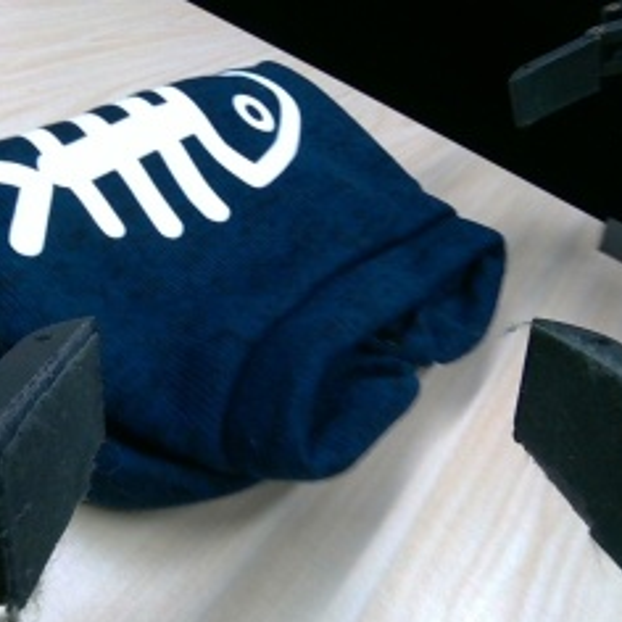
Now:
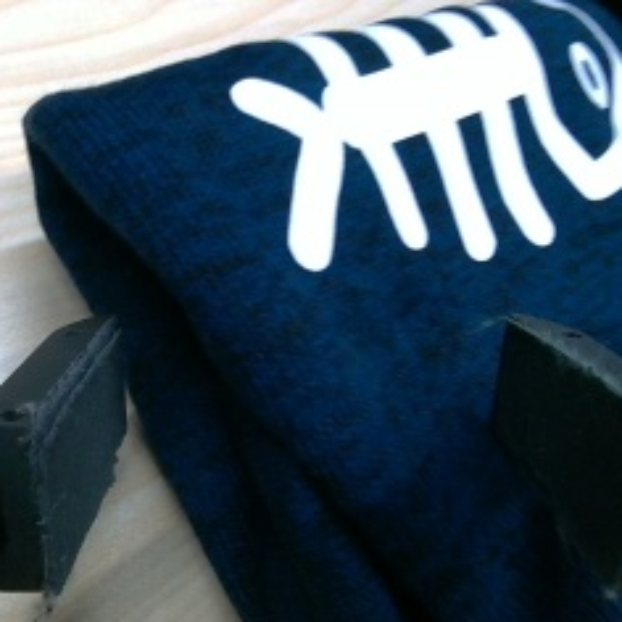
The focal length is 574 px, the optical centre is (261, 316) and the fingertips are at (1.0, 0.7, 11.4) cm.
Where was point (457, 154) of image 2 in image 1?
[143, 178]
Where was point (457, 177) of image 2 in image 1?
[145, 192]
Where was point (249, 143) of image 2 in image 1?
out of view
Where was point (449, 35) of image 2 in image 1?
[128, 110]
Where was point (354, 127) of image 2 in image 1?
[61, 175]
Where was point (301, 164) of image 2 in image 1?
[20, 201]
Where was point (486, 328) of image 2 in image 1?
[181, 277]
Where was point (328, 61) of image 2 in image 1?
[41, 141]
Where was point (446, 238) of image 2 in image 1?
[142, 228]
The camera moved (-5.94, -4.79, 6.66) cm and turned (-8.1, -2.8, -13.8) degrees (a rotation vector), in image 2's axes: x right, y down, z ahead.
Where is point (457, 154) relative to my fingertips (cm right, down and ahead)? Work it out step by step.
Same point in image 1: (143, 178)
Lens distortion: small
With the camera's turn undone = (143, 178) rotated by (8.1, 2.8, 13.8) degrees = (214, 68)
Disparity in x = 214 − 457 = -243 px
Pixels from centre = 214 − 261 = -47 px
Depth = (focal length × move right − pixels from centre × move ahead) / disparity = (574 × (-5.94) − (-47) × 6.66) / (-243) = (-3409.56 − (-313.02)) / (-243) = -3096.54 / (-243) = 12.7 cm
Right of the camera = (x − centre x) × depth / focal length = (457 − 261) × 12.7 / 574 = 4.3 cm
Down from the camera = (y − centre y) × depth / focal length = (154 − 316) × 12.7 / 574 = -3.6 cm
Offset = (right, down, depth) − fingertips = (4.3, -3.6, 12.7) − (1.0, 0.7, 11.4) = (3.3, -4.3, 1.3) cm
Between the fingers? no
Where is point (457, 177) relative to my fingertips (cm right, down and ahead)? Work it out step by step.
Same point in image 1: (145, 192)
Lens distortion: small
With the camera's turn undone = (145, 192) rotated by (8.1, 2.8, 13.8) degrees = (213, 84)
Disparity in x = 213 − 457 = -244 px
Pixels from centre = 213 − 261 = -48 px
Depth = (focal length × move right − pixels from centre × move ahead) / disparity = (574 × (-5.94) − (-48) × 6.66) / (-244) = (-3409.56 − (-319.68)) / (-244) = -3089.88 / (-244) = 12.7 cm
Right of the camera = (x − centre x) × depth / focal length = (457 − 261) × 12.7 / 574 = 4.3 cm
Down from the camera = (y − centre y) × depth / focal length = (177 − 316) × 12.7 / 574 = -3.1 cm
Offset = (right, down, depth) − fingertips = (4.3, -3.1, 12.7) − (1.0, 0.7, 11.4) = (3.3, -3.8, 1.3) cm
Between the fingers? no
